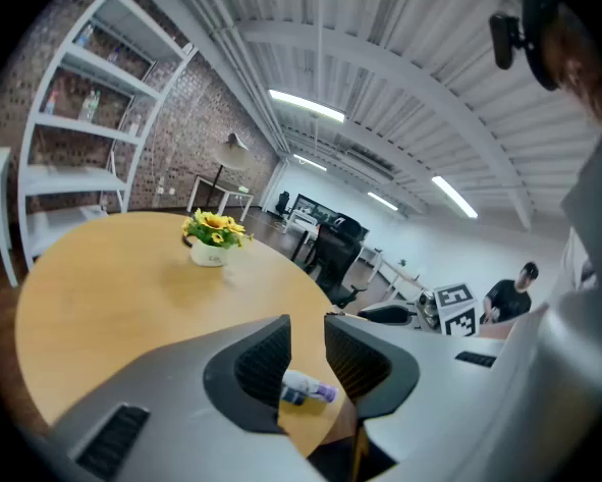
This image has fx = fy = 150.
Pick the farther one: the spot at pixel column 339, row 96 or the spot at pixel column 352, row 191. the spot at pixel column 352, row 191
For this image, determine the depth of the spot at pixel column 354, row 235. 1.23 meters
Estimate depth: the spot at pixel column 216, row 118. 2.08 meters
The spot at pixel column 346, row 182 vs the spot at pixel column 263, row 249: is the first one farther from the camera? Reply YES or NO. YES
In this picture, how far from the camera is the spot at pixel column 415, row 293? 3.57 meters
